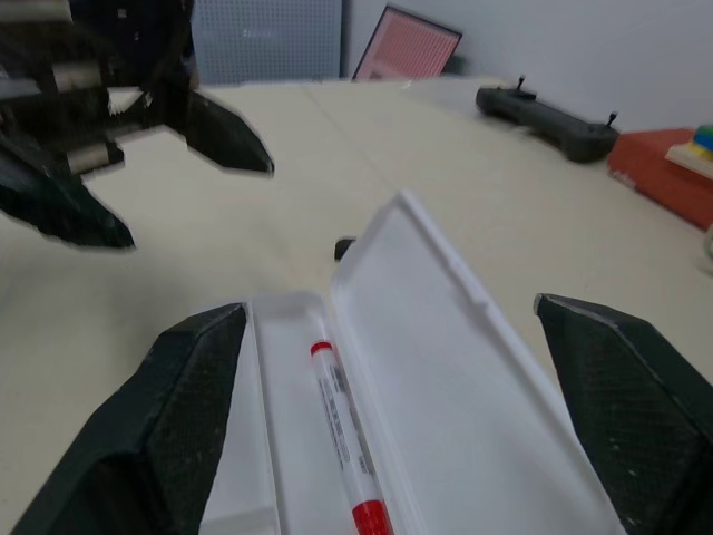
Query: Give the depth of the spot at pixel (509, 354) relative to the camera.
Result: Looks like 15.6 cm.
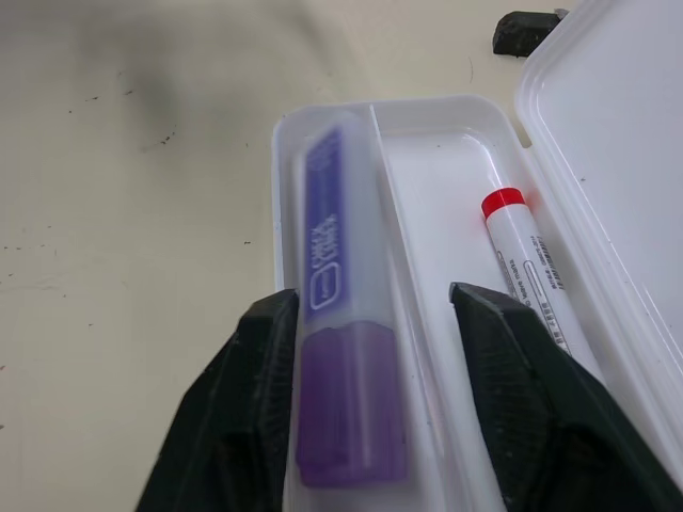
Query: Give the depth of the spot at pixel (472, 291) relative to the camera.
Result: Looks like 9.3 cm.
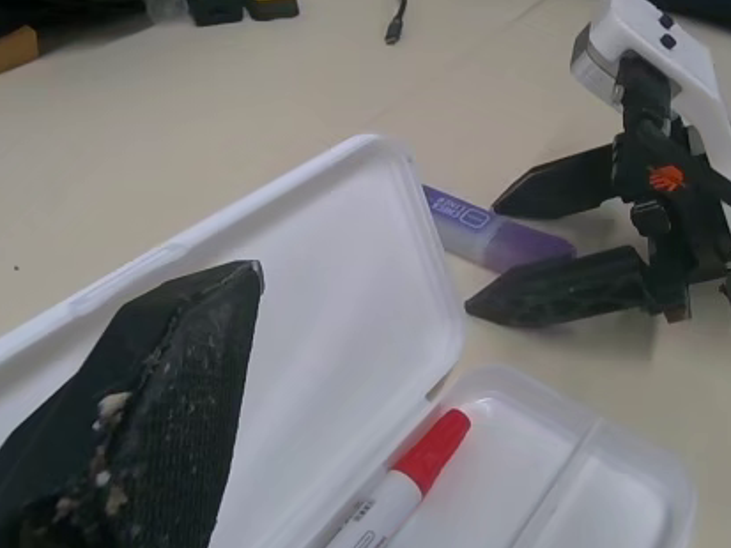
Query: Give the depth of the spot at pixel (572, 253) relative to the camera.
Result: Looks like 29.3 cm.
